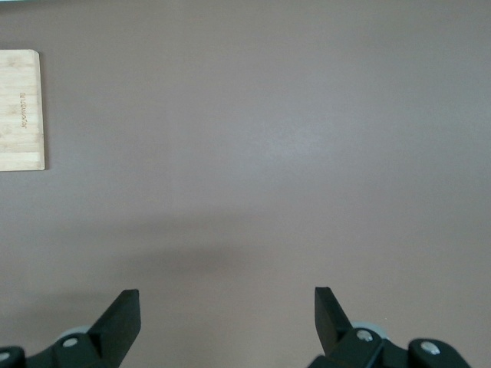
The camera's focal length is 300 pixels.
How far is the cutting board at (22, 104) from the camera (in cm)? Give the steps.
Real size: about 23.6 cm
Edges: (22, 50), (22, 169)
Size in pixels = 169 - 50 = 119 px
Depth = focal length * real size / size in pixels = 300 * 23.6 / 119 = 59.5 cm
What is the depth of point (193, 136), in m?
0.61
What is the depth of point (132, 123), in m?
0.60
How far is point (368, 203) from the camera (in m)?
0.62
